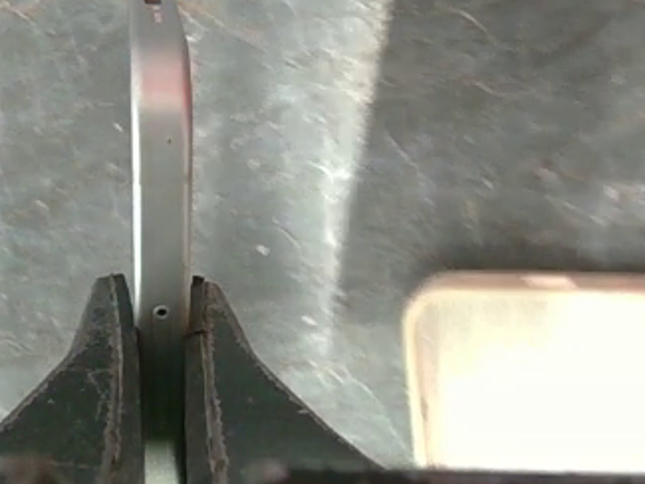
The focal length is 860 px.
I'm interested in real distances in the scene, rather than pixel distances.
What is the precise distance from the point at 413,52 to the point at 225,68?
0.188ft

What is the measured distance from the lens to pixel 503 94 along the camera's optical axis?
229mm

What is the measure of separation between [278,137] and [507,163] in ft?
0.214

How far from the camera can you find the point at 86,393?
0.091 meters

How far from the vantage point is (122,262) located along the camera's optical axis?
0.292 meters

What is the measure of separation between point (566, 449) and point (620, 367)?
0.029 meters

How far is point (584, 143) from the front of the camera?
22.5cm

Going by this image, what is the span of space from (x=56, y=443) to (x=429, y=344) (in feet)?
0.616

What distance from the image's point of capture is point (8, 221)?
0.307m

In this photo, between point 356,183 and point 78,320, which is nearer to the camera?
point 356,183

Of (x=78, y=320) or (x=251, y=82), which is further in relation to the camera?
(x=78, y=320)

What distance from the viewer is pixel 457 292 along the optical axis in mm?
249

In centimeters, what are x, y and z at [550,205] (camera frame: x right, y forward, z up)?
(5.7, 23.3, 1.0)

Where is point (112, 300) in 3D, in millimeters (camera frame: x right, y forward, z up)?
(-32, 126, -9)

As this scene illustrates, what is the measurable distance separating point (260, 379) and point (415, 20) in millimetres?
154

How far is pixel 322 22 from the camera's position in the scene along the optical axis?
0.240 m

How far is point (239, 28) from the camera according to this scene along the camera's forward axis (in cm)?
25.0

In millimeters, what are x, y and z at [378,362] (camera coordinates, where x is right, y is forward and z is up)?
(15, 266, -36)

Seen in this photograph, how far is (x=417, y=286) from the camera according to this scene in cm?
25.4

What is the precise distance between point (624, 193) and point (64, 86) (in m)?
0.174
